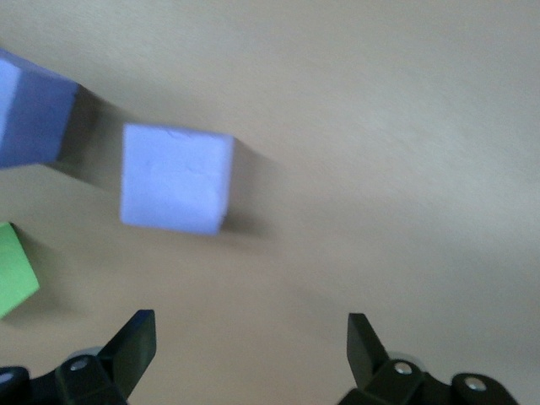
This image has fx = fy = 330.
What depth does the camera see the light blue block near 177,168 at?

7.4 inches

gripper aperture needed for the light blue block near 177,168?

2.4 inches

